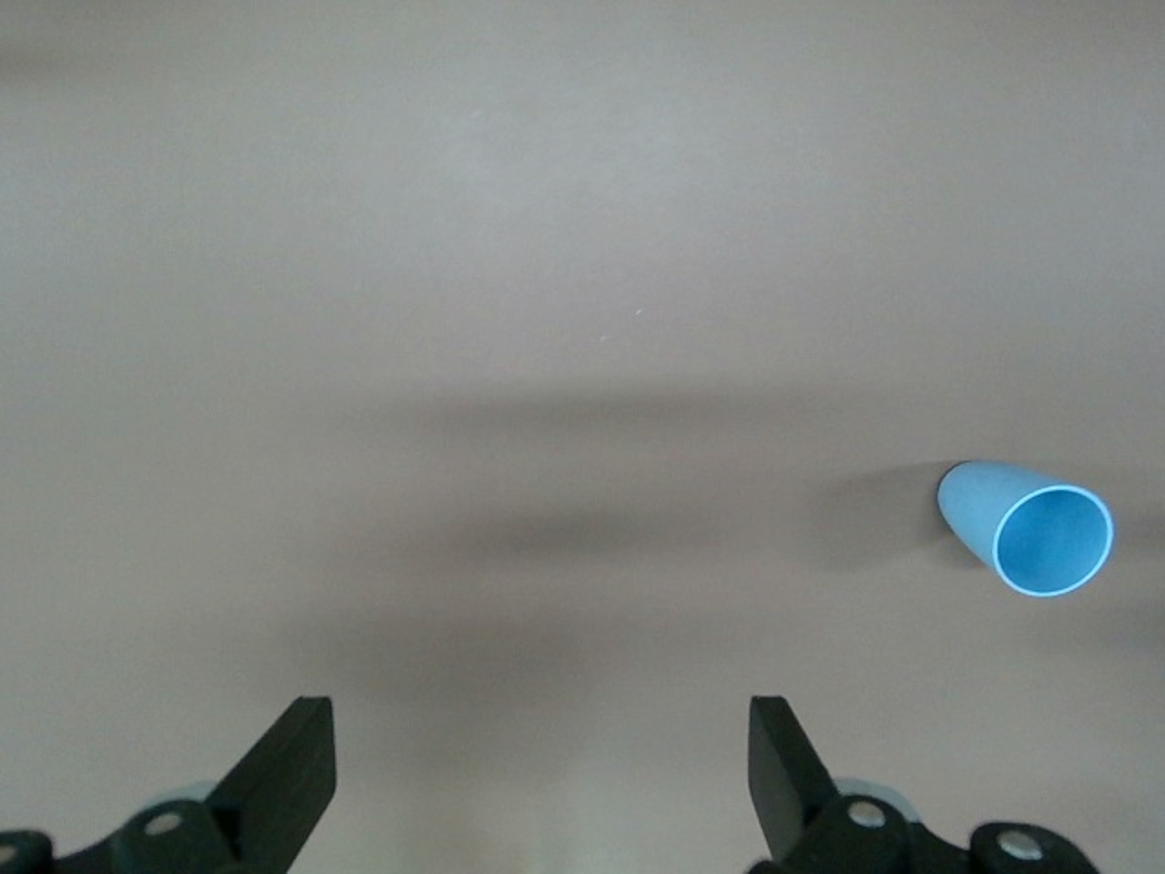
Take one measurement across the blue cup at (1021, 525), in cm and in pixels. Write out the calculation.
Real span: about 7.8 cm
Endpoints: (1003, 578), (1040, 474)
Apparent span = sqrt((1040 - 1003)^2 + (578 - 474)^2) = 110 px
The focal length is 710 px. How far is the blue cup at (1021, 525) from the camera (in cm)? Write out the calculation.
Distance = focal length * real span / apparent span = 710 * 7.8 / 110 = 50.3 cm
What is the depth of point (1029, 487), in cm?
46.7
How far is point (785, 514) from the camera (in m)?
0.57
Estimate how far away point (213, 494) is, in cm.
55.5
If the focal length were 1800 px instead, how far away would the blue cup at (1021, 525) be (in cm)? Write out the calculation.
Distance = focal length * real span / apparent span = 1800 * 7.8 / 110 = 127.6 cm
